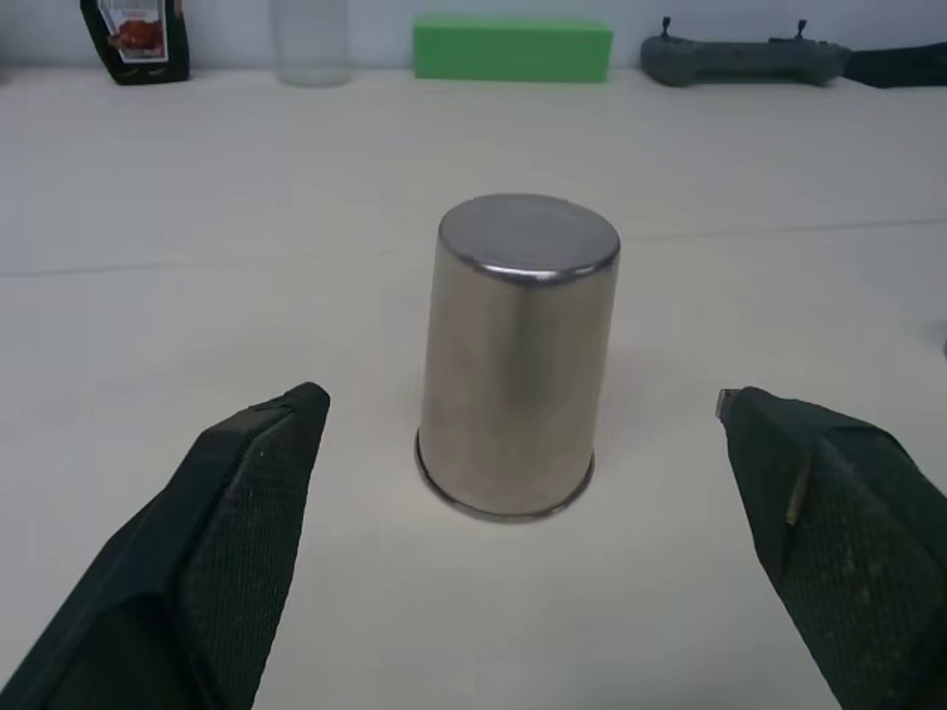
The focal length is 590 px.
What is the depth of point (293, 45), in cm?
58.6
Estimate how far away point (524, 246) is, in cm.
16.6
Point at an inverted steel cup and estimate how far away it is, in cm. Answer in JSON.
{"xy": [517, 363], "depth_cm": 16.7}
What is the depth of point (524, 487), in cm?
18.9
